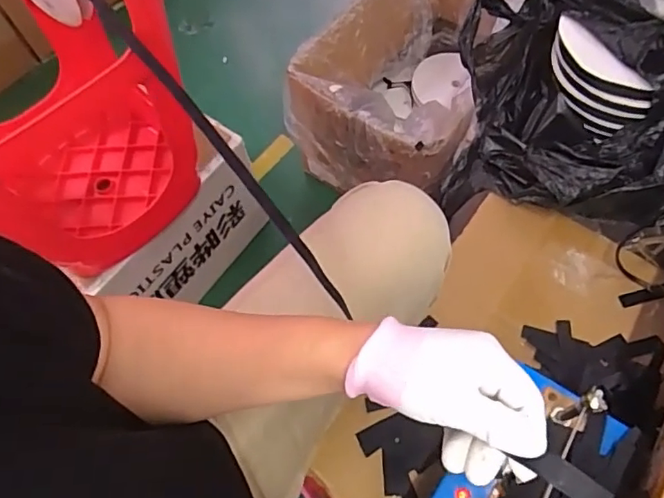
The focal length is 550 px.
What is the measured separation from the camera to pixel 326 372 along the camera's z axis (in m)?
0.353

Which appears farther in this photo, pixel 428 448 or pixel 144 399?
pixel 428 448

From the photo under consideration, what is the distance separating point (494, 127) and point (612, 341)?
306mm

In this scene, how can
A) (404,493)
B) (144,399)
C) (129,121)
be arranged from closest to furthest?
1. (144,399)
2. (404,493)
3. (129,121)

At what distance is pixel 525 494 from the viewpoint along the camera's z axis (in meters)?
0.398

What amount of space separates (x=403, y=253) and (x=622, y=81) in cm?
36.6

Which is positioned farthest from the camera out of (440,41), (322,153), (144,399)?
(440,41)

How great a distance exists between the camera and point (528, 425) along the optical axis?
323 mm

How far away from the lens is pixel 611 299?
0.632 meters

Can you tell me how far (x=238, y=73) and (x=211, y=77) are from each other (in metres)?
0.073

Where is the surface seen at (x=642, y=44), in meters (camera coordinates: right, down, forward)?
(0.380, -0.249, 0.640)

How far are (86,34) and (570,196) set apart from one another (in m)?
0.704

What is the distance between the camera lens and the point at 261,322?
0.379m

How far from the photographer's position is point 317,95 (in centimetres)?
100.1

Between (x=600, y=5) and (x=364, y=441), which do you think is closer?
(x=364, y=441)

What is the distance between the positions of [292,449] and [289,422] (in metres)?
0.029

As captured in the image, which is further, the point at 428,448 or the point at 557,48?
the point at 557,48

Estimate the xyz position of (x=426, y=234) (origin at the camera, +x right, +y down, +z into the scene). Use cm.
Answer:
(9.4, -1.4, 53.7)

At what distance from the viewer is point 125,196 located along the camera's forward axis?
939 millimetres

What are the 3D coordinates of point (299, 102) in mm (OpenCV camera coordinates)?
(-60, -279, 1041)

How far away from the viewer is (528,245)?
66.8 centimetres

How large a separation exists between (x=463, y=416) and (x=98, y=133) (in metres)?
0.889

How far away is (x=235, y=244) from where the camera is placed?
1.175 metres
